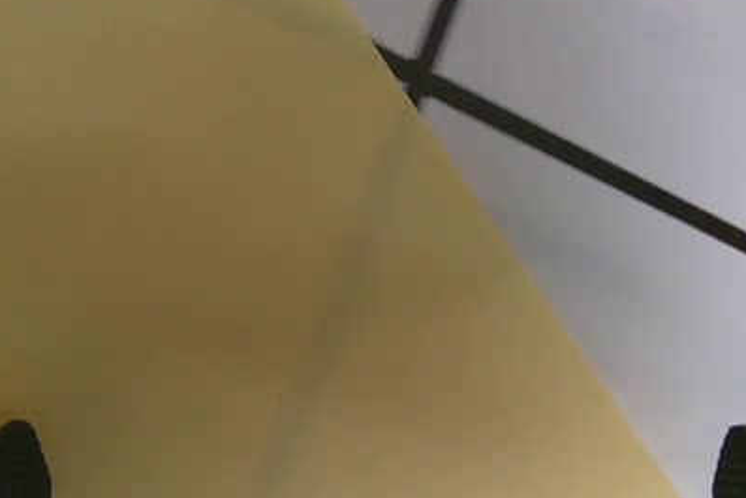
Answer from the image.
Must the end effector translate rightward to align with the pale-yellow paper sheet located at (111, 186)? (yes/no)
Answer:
no
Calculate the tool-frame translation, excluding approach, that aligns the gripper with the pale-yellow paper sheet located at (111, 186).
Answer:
In gripper coordinates, pointing the fingers straight at the pale-yellow paper sheet located at (111, 186) calls for a shift of 35 millimetres left and 29 millimetres up.
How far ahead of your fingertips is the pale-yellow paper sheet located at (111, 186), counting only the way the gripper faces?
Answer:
Along the tool axis, the pale-yellow paper sheet located at (111, 186) sits beyond the tool tip by 19 millimetres.
